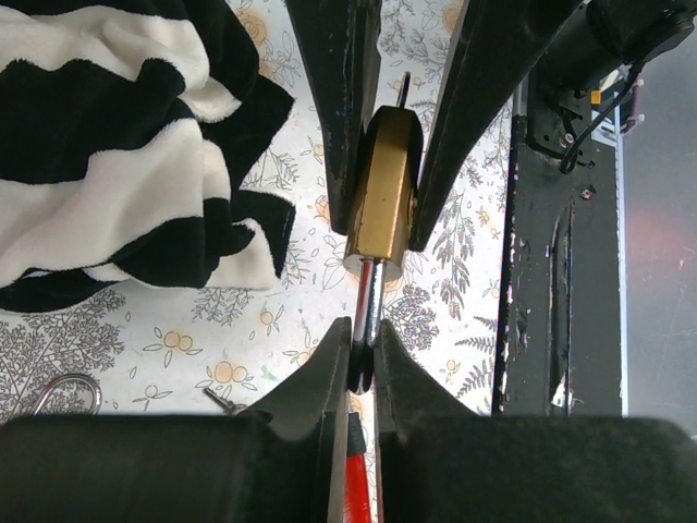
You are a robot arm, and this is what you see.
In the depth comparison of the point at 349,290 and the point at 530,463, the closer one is the point at 530,463.
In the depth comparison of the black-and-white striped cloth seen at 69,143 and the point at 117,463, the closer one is the point at 117,463.
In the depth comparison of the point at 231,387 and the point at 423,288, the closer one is the point at 231,387.
